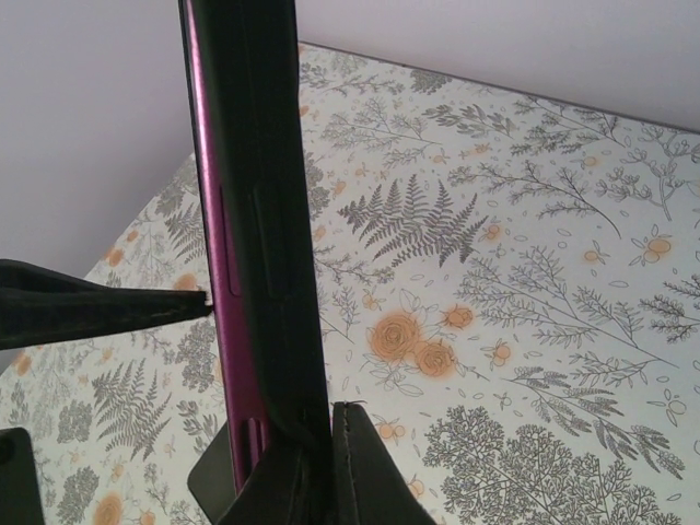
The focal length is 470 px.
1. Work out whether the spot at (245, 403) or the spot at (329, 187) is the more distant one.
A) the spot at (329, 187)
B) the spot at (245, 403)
A
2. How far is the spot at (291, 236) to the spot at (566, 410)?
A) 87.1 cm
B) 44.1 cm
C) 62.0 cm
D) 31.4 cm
D
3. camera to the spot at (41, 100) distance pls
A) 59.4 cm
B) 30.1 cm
A
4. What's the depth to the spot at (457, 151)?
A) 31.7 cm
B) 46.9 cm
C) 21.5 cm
B
